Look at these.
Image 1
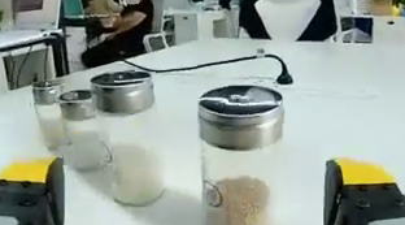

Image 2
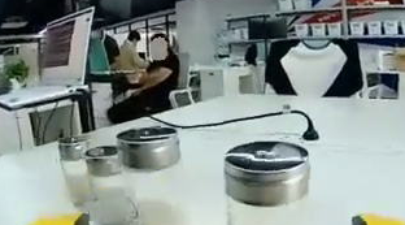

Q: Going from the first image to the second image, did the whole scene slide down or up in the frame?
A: Down.
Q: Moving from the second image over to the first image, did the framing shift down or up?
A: Down.
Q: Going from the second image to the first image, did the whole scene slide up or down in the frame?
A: Up.
